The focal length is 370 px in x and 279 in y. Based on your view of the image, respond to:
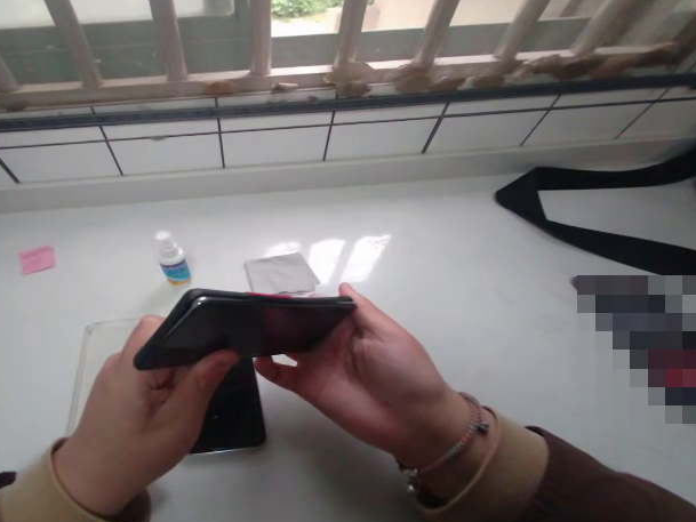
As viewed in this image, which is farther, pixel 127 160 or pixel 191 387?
pixel 127 160

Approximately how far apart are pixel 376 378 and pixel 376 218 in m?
0.32

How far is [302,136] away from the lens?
482 mm

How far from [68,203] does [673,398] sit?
73.4 centimetres

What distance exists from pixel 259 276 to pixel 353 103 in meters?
0.31

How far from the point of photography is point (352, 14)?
35.2cm

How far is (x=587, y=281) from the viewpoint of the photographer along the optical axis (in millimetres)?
512

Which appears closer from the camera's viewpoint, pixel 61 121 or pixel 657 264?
pixel 61 121

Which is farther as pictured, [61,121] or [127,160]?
[127,160]

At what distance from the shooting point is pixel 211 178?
0.49 metres

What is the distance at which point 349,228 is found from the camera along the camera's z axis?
0.53m

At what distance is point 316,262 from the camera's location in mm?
491

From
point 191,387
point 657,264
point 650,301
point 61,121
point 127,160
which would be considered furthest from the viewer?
point 657,264

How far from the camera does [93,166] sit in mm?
413

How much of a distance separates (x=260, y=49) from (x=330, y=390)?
0.45m

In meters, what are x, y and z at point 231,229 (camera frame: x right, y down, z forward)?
(-0.162, -0.057, 0.502)

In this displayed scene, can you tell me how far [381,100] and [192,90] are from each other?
0.24m

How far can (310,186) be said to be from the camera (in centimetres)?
54.7

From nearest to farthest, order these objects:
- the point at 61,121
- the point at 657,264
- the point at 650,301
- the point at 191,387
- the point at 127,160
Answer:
1. the point at 191,387
2. the point at 61,121
3. the point at 127,160
4. the point at 650,301
5. the point at 657,264

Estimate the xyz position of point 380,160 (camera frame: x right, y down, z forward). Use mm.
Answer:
(49, -200, 563)

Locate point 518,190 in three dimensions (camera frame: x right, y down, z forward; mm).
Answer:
(231, -138, 600)

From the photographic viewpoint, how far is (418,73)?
44.2cm

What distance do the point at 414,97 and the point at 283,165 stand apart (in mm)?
204
